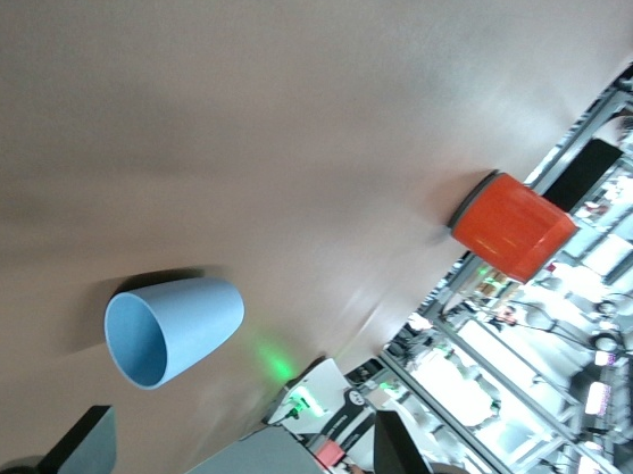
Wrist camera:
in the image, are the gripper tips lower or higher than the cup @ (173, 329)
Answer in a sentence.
In the image, the gripper tips appear lower than the cup @ (173, 329).

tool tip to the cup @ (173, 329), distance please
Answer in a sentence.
Distance from the claw tips to the cup @ (173, 329) is estimated at 18.4 cm.

